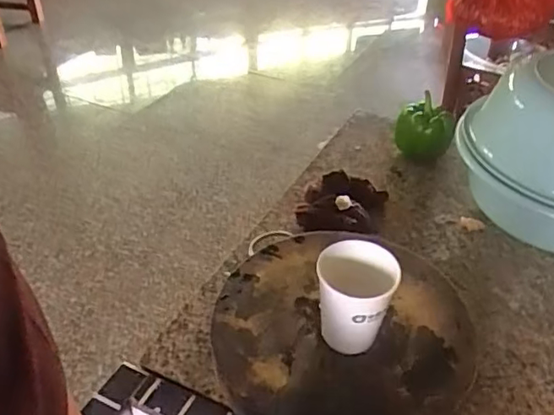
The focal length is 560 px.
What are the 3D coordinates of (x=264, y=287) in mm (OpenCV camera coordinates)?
(-13, 85, 598)

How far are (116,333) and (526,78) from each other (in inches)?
49.43

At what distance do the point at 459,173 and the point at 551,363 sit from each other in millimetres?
336

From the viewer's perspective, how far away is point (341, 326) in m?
0.503

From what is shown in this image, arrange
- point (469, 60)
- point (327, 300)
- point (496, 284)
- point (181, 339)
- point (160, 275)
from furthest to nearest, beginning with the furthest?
point (160, 275) → point (469, 60) → point (496, 284) → point (181, 339) → point (327, 300)

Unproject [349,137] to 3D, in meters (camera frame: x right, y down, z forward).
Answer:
(0.114, -0.110, 0.877)

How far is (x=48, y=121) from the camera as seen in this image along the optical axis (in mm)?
2455

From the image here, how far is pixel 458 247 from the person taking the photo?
712 millimetres

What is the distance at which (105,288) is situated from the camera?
1.689 meters

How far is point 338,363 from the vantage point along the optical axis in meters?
0.528

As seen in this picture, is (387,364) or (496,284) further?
(496,284)

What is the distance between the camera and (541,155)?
2.309 ft

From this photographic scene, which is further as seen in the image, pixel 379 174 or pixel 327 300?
pixel 379 174

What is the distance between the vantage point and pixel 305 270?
620 mm

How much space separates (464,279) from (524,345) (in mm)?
106

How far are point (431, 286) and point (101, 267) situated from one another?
4.328ft

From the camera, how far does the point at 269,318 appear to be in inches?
22.01

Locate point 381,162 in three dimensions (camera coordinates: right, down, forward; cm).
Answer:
(15.9, -6.9, 84.4)

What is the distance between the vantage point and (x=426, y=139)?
82.9 cm

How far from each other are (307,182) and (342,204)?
0.318 ft

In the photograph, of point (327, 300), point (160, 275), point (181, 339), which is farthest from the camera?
point (160, 275)

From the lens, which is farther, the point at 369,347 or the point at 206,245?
the point at 206,245

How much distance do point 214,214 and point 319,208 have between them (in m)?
1.232
